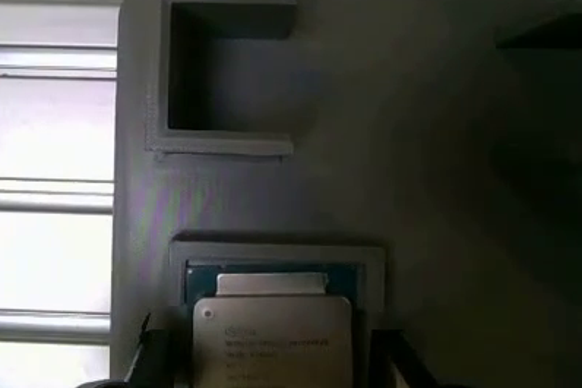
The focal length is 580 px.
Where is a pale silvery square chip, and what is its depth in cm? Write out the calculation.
Location: (274, 356)
Opposite edges: (193, 366), (351, 366)
Size in the image = 351 - 193 = 158 px
Real size ≈ 4.2 cm
Depth = focal length * real size / size in the image = 580 * 4.2 / 158 = 15.4 cm
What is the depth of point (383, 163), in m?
0.164
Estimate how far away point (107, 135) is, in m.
0.171
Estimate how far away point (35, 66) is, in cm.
17.3
